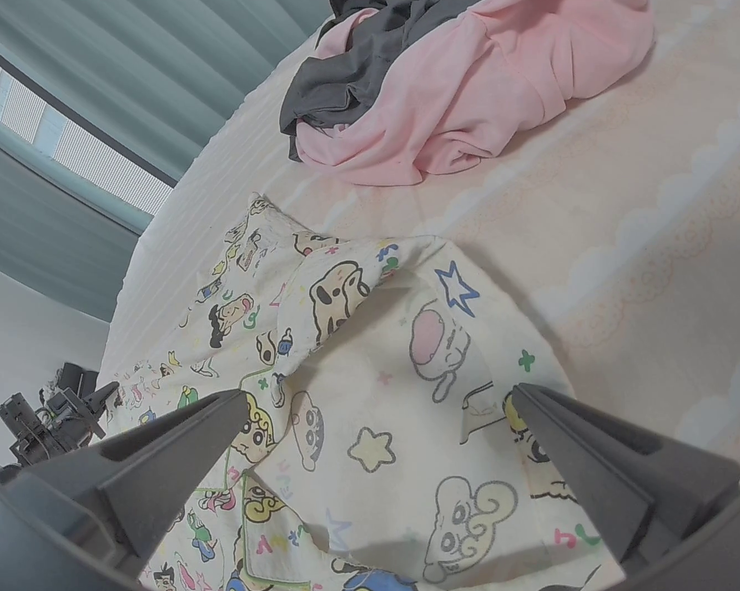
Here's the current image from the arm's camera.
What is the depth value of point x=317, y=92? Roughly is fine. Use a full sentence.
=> The distance from the camera to point x=317, y=92 is 24 cm.
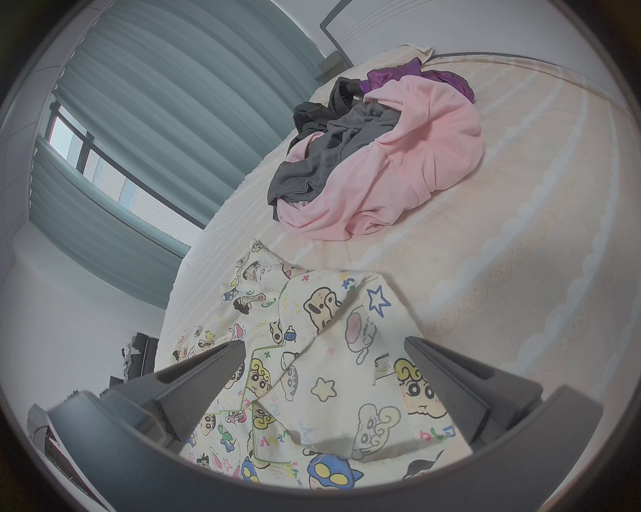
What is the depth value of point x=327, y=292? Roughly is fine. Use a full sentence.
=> The distance from the camera to point x=327, y=292 is 16 cm.
